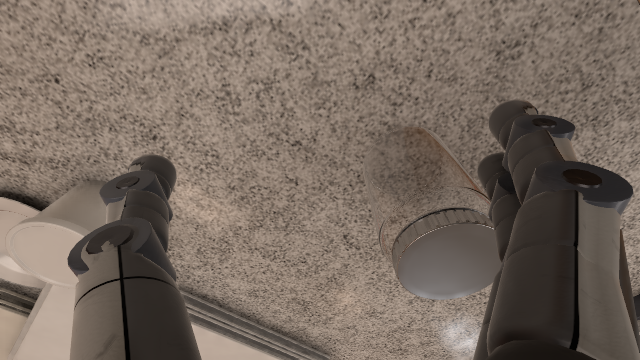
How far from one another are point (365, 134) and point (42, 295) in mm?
513

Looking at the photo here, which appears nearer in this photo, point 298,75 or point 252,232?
point 298,75

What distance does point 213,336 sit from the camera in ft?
1.556

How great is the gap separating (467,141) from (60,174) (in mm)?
497

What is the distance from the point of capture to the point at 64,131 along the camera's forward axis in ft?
1.115

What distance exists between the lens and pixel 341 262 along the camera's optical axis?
0.456 m

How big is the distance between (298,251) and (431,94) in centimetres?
27.9

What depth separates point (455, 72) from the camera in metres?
0.304

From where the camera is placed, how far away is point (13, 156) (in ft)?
1.172

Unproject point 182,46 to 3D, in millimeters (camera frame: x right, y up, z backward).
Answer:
(-135, 131, -291)

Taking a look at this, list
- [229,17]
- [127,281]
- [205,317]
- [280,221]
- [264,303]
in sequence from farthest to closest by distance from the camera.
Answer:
[264,303] > [205,317] > [280,221] > [229,17] > [127,281]

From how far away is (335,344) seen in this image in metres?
0.580

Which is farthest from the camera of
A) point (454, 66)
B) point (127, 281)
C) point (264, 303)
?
point (264, 303)

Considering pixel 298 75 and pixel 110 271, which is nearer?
pixel 110 271

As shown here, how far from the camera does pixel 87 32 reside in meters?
0.285

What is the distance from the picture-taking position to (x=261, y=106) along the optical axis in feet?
1.062

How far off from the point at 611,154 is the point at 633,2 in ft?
0.551

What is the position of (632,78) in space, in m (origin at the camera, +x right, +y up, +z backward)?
(0.323, 0.105, -0.307)

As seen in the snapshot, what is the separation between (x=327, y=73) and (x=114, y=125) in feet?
0.808

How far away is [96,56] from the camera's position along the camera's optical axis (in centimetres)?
29.6

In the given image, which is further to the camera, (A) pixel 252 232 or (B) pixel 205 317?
(B) pixel 205 317

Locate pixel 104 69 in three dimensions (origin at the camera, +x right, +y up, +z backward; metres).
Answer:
(-0.219, 0.113, -0.303)

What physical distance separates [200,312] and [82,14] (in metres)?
0.421
